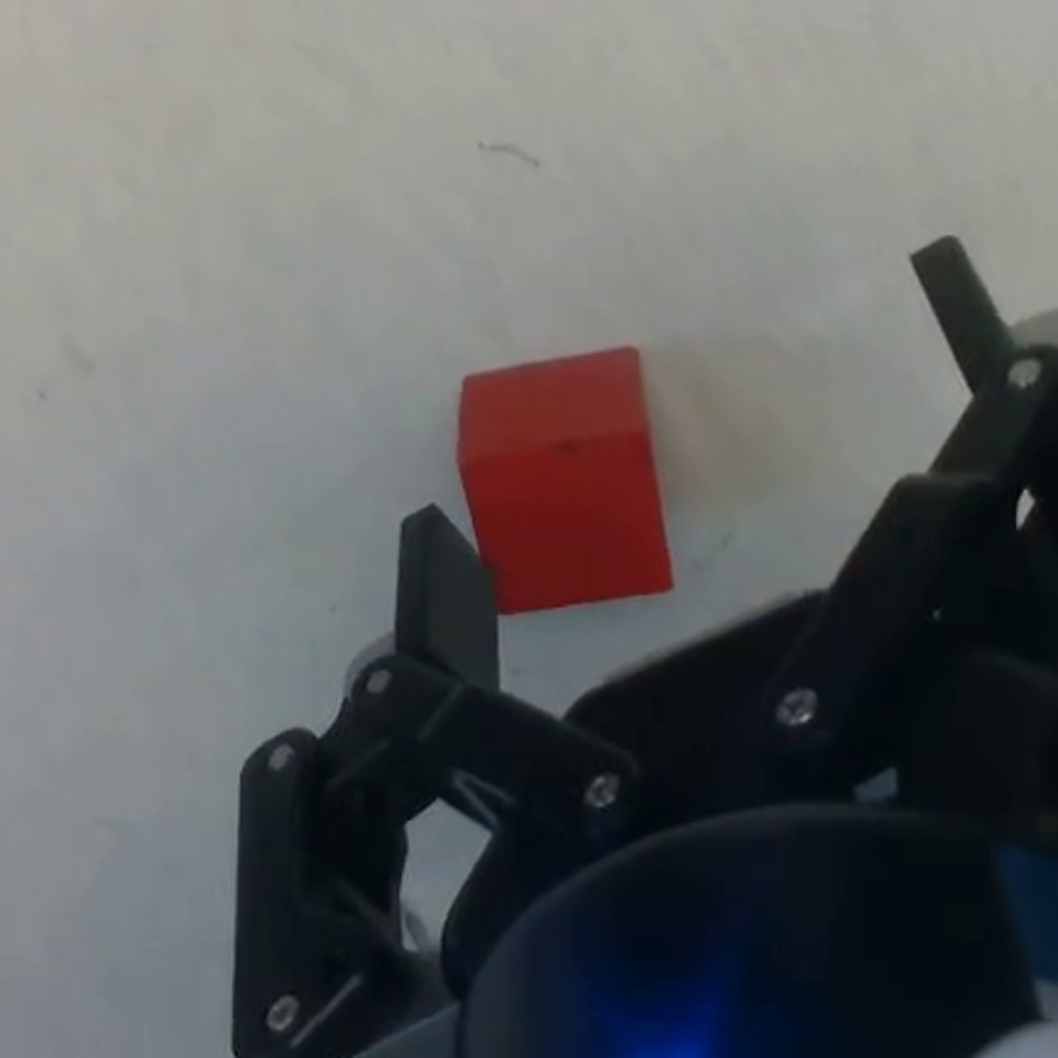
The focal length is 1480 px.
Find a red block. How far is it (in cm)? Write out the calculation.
Location: (559, 476)
Edges: (541, 363), (579, 603)
Size in the image = √((579 − 541)² + (603 − 363)²) = 243 px
Physical size ≈ 6.7 cm
Depth = focal length × physical size / size in the image = 1480 × 6.7 / 243 = 40.8 cm
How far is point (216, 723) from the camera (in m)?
0.48
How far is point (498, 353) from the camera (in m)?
0.41
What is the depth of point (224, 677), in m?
0.47
